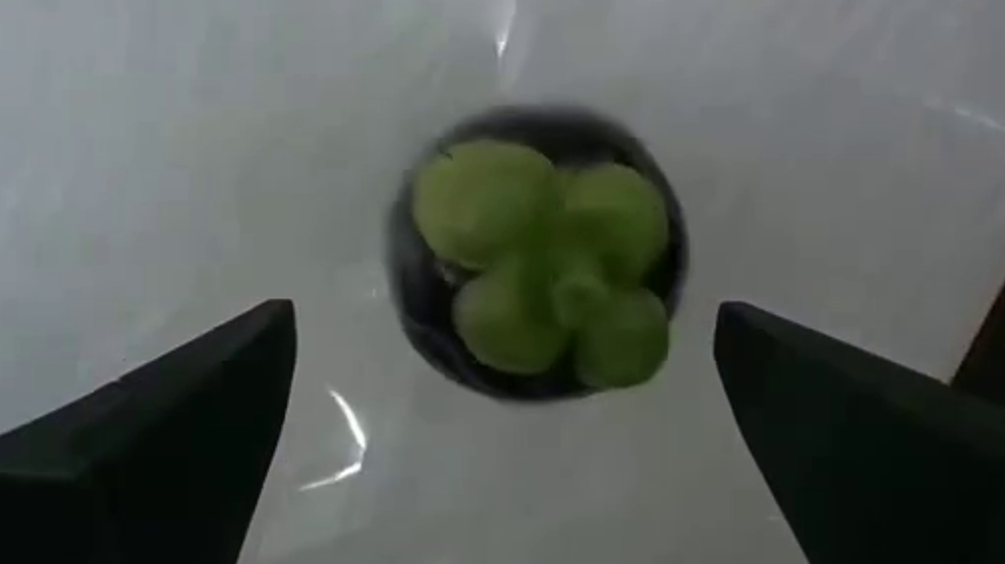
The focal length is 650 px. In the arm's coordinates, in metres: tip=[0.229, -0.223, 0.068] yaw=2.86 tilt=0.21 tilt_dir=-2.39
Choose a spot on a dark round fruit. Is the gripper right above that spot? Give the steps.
Dark round fruit: at (535, 274)
Spot straight below the gripper: (487, 289)
Gap right in the image ≈ 0.009 m
Gap up in the image ≈ 0.004 m
Image right, in the arm's axes = (cos(yaw), sin(yaw)) = (cos(2.86), sin(2.86)) = (-0.961, 0.278)
Image up, in the arm's axes = (-sin(yaw), cos(yaw)) = (-0.278, -0.961)
Move = gap right * image right + gap up * image up = 0.009 * (-0.961, 0.278) + 0.004 * (-0.278, -0.961) = (-0.010, -0.001) m
New position = tip + move = (0.229, -0.223) + (-0.010, -0.001) = (0.219, -0.224) m
Distance to move = sqrt((-0.010)^2 + (-0.001)^2) = 0.010 m
Lined up (within 0.02 m)? 0.010 < 0.02, so yes
